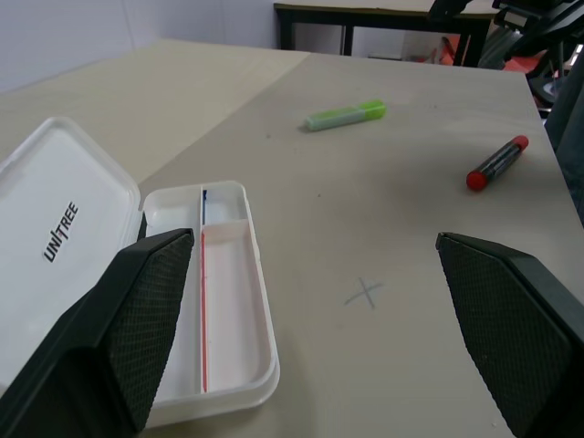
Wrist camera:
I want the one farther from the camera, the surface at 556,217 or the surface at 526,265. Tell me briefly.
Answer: The surface at 556,217 is further away.
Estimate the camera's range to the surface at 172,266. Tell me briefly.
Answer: The surface at 172,266 sits about 3 inches away.
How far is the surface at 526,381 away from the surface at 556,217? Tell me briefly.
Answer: Approximately 11 inches.
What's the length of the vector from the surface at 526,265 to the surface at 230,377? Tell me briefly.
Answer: That's roughly 6 inches.
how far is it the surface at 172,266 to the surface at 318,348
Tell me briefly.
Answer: Estimated: 5 inches.
